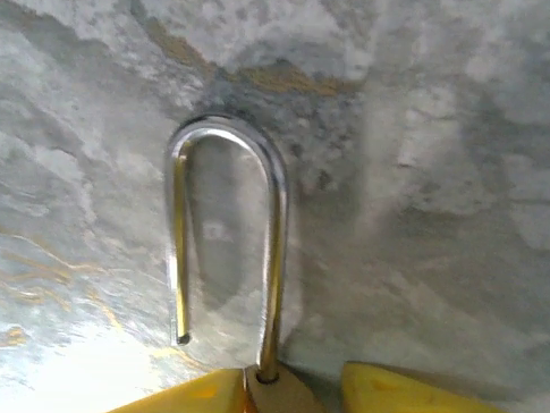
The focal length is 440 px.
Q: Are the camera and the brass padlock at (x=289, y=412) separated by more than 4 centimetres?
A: yes
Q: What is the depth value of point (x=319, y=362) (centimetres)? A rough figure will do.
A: 9 centimetres
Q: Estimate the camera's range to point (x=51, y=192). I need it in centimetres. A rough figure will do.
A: 10 centimetres
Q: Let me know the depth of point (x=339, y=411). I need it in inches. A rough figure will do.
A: 4 inches
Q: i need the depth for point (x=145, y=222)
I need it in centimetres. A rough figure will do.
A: 9 centimetres
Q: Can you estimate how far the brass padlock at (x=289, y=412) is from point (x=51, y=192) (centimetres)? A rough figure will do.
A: 7 centimetres
